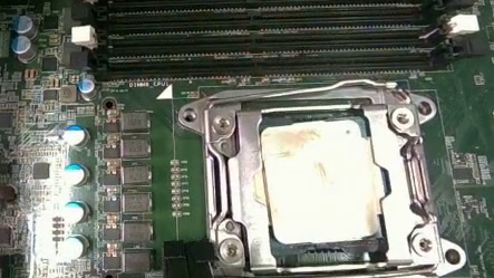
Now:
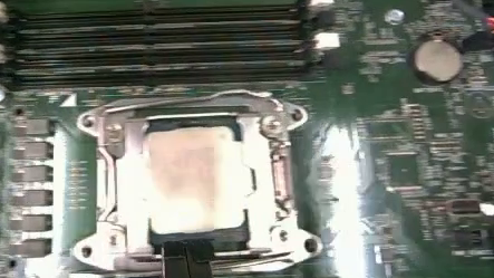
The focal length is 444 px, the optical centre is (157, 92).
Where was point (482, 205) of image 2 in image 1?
out of view
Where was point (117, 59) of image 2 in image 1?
[219, 46]
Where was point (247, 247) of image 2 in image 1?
[385, 258]
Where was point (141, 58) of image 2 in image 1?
[245, 45]
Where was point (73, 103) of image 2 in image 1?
[169, 95]
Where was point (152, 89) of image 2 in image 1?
[259, 80]
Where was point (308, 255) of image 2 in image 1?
[451, 267]
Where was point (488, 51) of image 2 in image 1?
out of view
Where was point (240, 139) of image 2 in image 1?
[368, 134]
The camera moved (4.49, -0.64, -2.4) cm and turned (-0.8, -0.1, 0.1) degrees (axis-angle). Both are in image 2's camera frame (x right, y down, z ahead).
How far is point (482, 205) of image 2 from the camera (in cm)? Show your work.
In image 1: out of view, so can't triangulate
Depth ≈ 18.5 cm
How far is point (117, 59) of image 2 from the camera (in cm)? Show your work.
In image 1: (219, 46)
Lens distortion: small
Without the rotation = (219, 46) rotated by (0.8, 0.1, -0.1) degrees = (220, 40)
Disparity in x = 220 - 117 = 103 px
Pixels from centre = 220 - 157 = 63 px
Depth = (focal length * move right - pixels from centre * move ahead) / disparity = (444 * 4.49 - 63 * (-2.4)) / 103 = (1993.56 - (-151.2)) / 103 = 2144.76 / 103 = 20.8 cm
